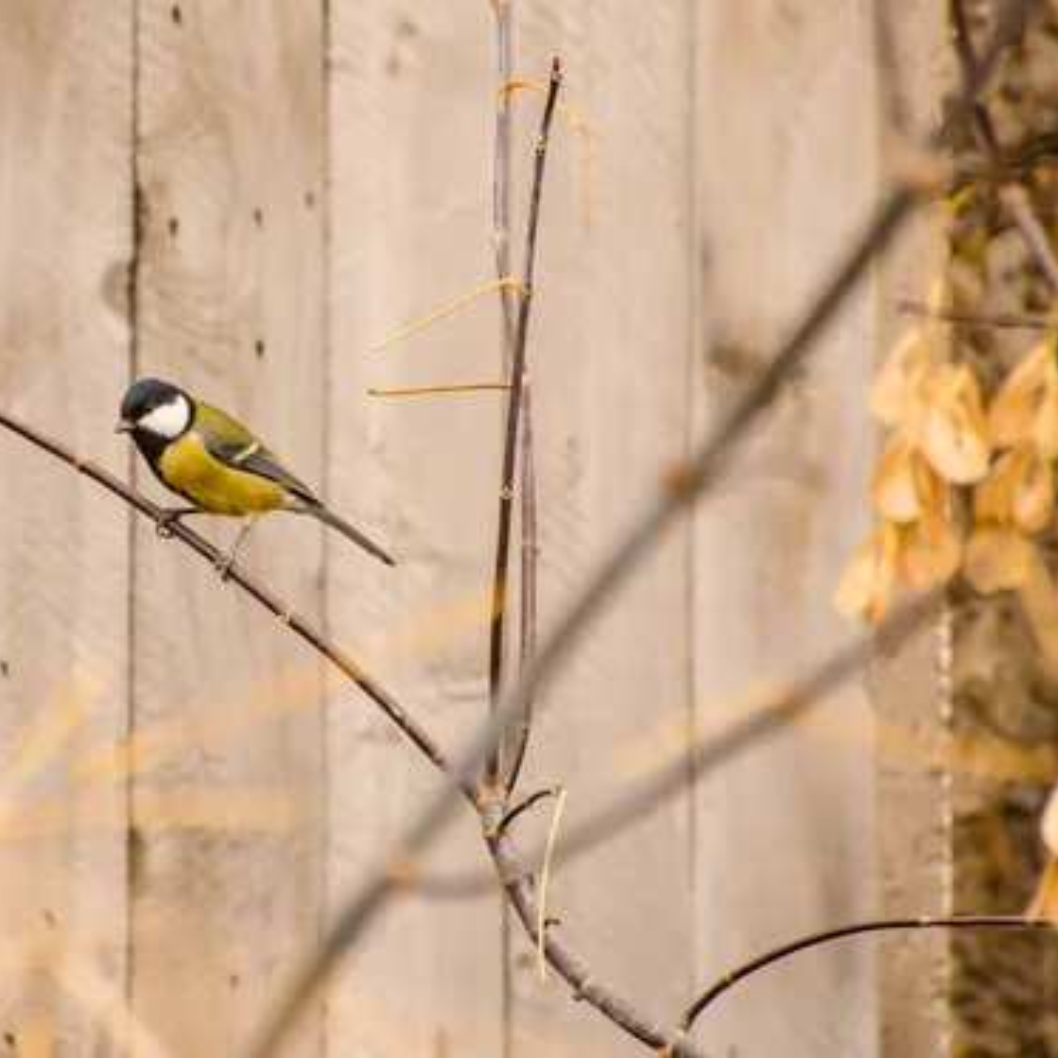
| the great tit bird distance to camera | 134 centimeters |
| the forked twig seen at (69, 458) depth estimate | 114 centimeters |
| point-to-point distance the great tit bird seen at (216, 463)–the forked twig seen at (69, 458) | 21 centimeters |
